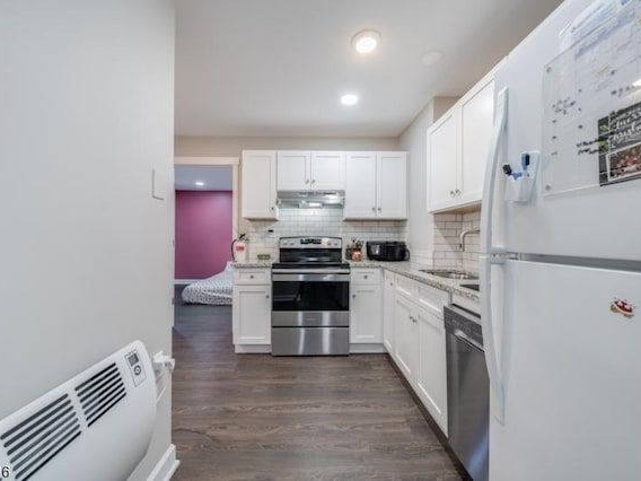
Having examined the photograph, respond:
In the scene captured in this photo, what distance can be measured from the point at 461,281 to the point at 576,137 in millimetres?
1163

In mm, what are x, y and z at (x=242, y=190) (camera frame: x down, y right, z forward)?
(-611, -966, 3204)

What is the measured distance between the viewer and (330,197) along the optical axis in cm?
310

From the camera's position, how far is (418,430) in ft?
5.54

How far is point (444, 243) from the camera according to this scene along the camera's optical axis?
2.57 meters

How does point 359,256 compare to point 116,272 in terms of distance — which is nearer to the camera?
point 116,272

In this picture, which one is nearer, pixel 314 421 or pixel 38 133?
pixel 38 133

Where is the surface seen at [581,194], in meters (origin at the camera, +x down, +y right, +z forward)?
(-0.10, 0.59, 0.63)

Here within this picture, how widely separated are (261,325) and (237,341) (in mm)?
291

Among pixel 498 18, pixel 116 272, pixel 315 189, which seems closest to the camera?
pixel 116 272

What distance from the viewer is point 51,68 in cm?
68

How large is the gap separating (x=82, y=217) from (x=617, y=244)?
135 cm

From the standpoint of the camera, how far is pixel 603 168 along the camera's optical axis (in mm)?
598

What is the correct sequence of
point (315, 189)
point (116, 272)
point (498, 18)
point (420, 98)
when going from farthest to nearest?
1. point (315, 189)
2. point (420, 98)
3. point (498, 18)
4. point (116, 272)

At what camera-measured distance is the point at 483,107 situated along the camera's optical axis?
1661 mm

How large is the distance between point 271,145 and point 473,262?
2642 mm

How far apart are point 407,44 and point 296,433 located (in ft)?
8.68

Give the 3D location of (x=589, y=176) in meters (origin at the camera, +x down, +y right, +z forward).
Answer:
(-0.14, 0.60, 0.62)

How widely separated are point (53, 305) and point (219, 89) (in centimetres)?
227

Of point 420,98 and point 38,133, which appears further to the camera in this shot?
point 420,98

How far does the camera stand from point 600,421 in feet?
1.92

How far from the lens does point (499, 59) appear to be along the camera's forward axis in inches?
80.3

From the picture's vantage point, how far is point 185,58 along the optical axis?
1.94 m
